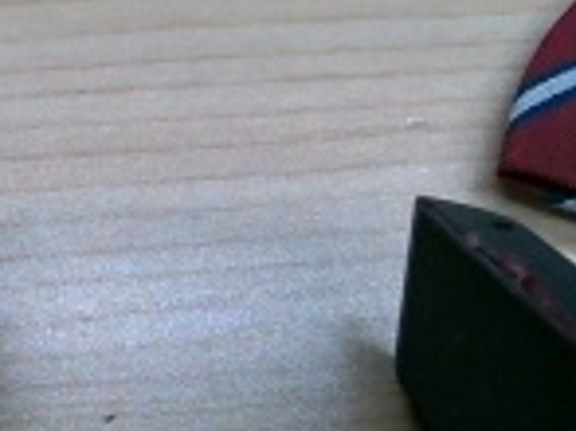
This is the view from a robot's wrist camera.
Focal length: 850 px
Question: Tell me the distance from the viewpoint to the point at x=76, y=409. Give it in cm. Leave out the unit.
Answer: 10.2

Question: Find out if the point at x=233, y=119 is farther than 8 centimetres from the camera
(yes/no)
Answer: Yes.

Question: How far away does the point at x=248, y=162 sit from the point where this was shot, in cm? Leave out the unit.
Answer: 12.5

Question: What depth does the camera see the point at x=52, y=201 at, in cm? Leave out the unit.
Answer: 11.5

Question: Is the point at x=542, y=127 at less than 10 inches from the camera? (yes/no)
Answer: Yes.

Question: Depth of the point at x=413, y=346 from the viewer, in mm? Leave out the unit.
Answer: 105

